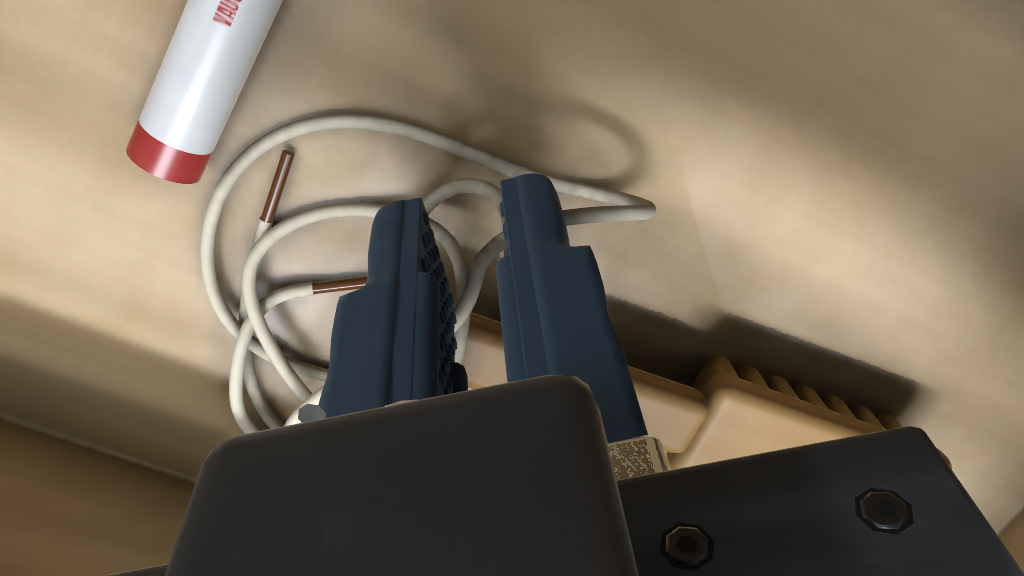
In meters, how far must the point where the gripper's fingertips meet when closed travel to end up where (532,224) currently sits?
0.028

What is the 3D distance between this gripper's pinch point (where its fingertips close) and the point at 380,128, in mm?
42

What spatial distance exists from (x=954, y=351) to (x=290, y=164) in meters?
0.193

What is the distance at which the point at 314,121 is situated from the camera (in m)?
0.176

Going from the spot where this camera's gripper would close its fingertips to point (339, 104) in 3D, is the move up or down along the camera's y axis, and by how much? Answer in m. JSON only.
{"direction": "up", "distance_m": 0.035}

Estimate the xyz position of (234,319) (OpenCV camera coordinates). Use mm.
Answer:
(-74, 8, 195)

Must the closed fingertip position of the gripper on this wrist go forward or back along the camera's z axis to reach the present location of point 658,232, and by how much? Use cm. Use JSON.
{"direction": "forward", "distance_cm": 3.7}

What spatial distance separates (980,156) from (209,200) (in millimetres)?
197

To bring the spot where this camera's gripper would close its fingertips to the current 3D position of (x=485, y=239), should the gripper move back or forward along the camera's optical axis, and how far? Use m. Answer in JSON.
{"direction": "forward", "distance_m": 0.036}

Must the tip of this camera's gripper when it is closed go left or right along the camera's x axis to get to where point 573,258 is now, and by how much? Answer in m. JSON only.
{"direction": "right", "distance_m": 0.018}

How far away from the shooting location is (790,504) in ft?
0.223

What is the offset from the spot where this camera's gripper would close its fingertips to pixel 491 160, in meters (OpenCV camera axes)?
(0.003, -0.022, 0.024)

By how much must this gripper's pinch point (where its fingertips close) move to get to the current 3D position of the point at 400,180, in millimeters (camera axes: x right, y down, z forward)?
(-20, -18, 29)

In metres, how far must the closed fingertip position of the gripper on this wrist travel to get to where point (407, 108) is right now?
0.044

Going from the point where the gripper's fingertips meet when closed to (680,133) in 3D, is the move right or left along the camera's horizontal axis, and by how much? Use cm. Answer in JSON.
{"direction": "right", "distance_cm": 5.0}

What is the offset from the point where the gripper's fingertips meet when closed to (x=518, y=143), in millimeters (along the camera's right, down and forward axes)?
(10, -26, 26)

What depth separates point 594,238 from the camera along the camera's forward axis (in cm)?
19.5

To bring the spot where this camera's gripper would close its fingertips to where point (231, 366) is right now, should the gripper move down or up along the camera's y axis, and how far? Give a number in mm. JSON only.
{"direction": "down", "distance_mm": 31}

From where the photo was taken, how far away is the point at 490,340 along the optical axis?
0.179m

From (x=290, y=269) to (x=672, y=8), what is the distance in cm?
11.7
